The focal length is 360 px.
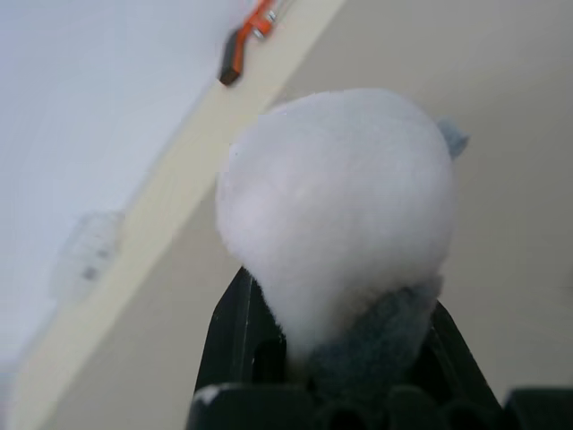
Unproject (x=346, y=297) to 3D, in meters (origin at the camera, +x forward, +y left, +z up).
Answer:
(0.058, -0.009, -0.013)

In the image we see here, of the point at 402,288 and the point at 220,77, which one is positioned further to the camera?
the point at 220,77

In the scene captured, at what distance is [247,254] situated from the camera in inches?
2.47

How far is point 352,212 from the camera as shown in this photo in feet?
0.185

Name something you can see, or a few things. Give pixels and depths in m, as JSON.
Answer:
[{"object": "pale rounded pouch", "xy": [336, 216], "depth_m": 0.056}]

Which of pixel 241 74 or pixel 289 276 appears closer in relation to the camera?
pixel 289 276

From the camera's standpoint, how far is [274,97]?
1.231 feet

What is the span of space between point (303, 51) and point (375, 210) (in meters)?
0.350

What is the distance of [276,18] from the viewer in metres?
0.445

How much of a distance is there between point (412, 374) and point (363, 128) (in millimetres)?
43

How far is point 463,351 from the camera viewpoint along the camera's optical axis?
0.063 metres

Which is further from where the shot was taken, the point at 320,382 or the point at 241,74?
the point at 241,74

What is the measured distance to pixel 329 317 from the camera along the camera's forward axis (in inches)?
2.29

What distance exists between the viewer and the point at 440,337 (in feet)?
0.206

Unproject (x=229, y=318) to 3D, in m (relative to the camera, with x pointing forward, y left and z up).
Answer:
(0.064, 0.011, -0.019)

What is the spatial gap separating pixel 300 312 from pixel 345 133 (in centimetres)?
3.2

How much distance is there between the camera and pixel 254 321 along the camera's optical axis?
6.2cm

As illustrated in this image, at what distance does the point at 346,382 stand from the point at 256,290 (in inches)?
0.91
